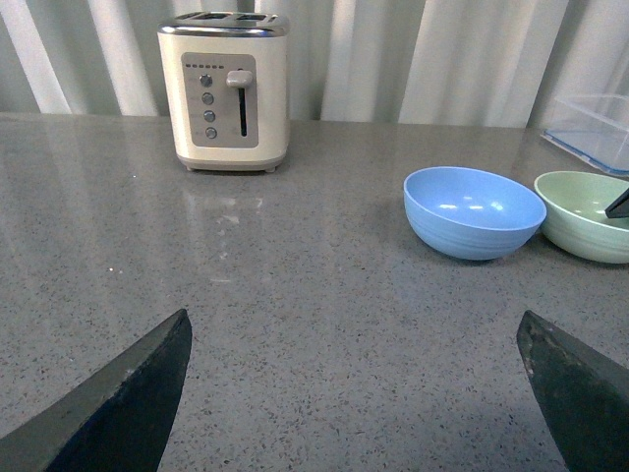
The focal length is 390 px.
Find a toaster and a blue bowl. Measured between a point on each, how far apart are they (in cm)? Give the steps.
Toaster: pixel (227, 88), depth ≈ 46.2 cm
Blue bowl: pixel (474, 209), depth ≈ 44.1 cm
Gap across the image ≈ 31.8 cm
Depth gap = 46.2 − 44.1 = 2.1 cm
Straight-line distance = √(gap across the image² + depth gap²) = √(31.8² + 2.1²) = 31.9 cm
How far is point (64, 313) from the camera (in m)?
0.306
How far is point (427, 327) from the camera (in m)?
0.307
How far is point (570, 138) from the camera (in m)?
0.696
